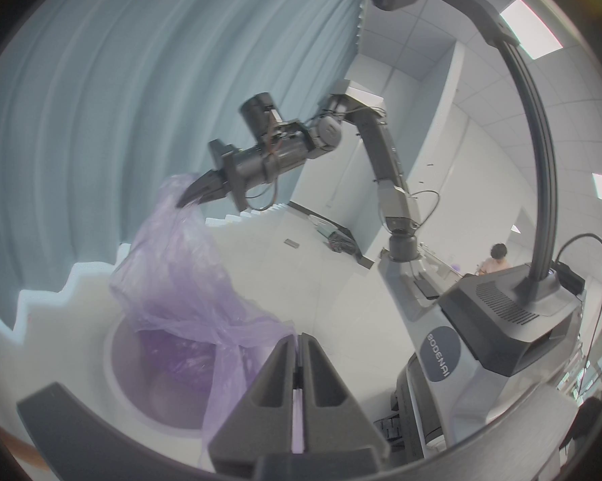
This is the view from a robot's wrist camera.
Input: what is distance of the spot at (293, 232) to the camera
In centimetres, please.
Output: 160.3 centimetres
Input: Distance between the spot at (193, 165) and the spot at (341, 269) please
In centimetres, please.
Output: 113.5 centimetres
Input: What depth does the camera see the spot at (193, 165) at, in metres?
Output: 0.628 metres
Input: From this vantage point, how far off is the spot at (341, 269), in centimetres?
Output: 129.0 centimetres
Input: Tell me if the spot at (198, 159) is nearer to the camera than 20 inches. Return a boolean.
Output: false
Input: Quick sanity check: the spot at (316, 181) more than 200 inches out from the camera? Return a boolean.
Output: false
